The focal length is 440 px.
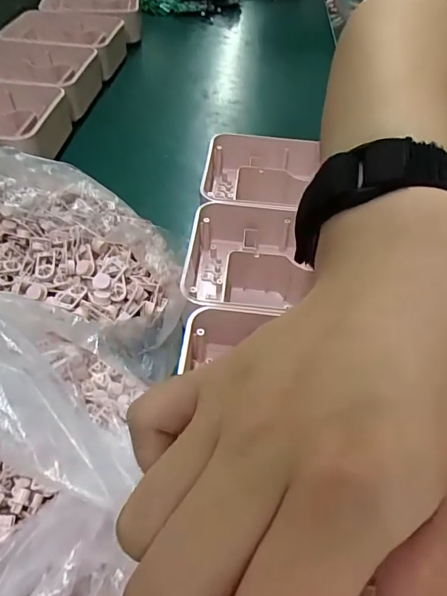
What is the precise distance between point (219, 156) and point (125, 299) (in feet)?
0.567

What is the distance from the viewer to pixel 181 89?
51.3 centimetres

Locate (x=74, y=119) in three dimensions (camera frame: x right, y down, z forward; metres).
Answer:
(-0.149, -0.178, 0.430)

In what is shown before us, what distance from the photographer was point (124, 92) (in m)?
0.500

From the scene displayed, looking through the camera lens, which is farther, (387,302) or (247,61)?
(247,61)

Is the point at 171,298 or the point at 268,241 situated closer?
the point at 171,298

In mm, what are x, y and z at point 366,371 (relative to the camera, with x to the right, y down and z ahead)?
(34, 17, 104)

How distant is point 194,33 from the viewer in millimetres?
620

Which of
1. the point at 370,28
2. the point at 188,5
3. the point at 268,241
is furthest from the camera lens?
the point at 188,5

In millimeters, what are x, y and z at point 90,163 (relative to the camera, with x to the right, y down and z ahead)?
(-149, -150, 482)

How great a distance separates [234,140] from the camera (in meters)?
0.380

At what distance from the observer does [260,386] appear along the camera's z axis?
117 millimetres

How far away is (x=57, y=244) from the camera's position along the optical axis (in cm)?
29.5

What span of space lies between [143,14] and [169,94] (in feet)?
0.742

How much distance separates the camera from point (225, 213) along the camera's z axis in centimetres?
32.5

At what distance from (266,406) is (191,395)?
0.096 feet

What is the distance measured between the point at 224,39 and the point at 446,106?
0.494 m

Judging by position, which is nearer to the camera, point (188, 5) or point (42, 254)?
point (42, 254)

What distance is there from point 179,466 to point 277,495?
0.027 m

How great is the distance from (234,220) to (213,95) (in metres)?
0.256

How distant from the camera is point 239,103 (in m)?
0.499

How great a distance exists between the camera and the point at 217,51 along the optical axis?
1.913 feet

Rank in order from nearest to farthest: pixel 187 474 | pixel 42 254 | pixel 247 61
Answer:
pixel 187 474, pixel 42 254, pixel 247 61
